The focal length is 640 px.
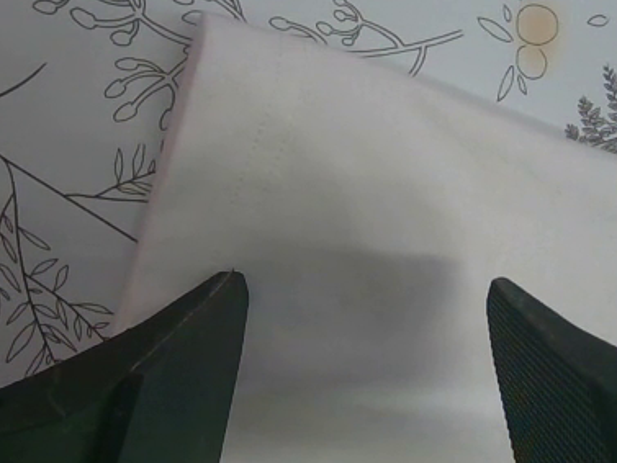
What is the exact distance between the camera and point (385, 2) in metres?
0.156

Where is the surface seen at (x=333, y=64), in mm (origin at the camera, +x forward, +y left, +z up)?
(154, -6, 40)

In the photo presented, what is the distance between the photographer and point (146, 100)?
0.148 metres

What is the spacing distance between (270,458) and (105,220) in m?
0.072

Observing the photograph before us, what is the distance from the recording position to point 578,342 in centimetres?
9.8

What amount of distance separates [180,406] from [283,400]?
6.1cm

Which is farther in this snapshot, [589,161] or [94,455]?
[589,161]

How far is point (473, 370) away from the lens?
6.84 inches

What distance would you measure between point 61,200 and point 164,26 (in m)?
0.045

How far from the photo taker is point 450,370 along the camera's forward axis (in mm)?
172

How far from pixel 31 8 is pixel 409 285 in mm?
109

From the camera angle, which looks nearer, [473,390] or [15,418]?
[15,418]

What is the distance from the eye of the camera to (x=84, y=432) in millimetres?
72

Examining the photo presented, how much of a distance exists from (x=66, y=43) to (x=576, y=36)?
129 millimetres

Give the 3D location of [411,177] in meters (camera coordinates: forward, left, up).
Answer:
(0.163, -0.027, 0.014)

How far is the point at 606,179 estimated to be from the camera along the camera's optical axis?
0.175m

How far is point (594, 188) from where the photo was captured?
175mm

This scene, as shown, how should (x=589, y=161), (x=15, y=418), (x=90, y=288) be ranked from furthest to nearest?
(x=589, y=161) → (x=90, y=288) → (x=15, y=418)

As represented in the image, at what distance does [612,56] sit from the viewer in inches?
6.75

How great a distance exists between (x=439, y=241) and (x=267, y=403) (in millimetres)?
60

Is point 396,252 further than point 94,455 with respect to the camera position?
Yes

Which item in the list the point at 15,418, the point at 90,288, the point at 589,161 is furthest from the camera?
the point at 589,161

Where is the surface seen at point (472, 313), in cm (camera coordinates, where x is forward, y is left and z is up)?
(17.2, -4.5, -2.2)
